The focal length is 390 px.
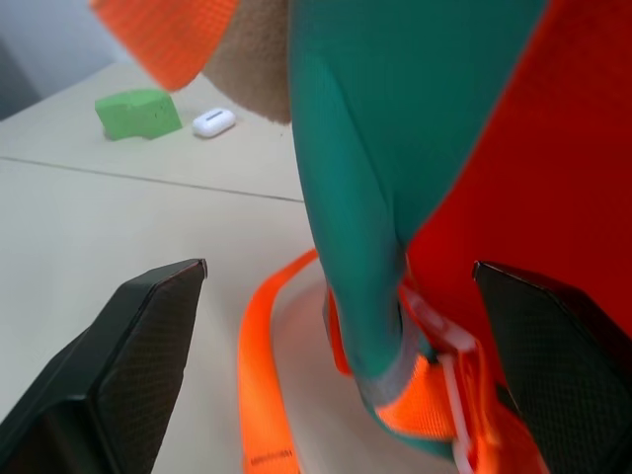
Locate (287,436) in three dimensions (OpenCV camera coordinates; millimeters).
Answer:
(-10, 86, 166)

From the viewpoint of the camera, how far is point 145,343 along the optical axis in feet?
0.216

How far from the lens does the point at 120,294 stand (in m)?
0.075

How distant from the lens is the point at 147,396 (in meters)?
0.066

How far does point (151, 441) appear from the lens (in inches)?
2.69

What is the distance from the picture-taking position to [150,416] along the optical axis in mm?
67

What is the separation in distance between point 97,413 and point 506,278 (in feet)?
0.272

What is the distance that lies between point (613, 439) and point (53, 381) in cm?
8.6

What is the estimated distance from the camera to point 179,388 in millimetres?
82

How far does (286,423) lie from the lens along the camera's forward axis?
17.1 cm

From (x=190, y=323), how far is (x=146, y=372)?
2.4cm

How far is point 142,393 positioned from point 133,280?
0.084 feet

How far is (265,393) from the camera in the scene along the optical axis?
0.588 feet

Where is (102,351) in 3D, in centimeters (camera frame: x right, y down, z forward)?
(-3.2, 1.8, 6.0)

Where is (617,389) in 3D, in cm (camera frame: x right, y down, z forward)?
(4.5, 2.3, 5.7)

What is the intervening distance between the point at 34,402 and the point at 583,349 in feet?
0.280

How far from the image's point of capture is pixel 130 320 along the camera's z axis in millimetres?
65
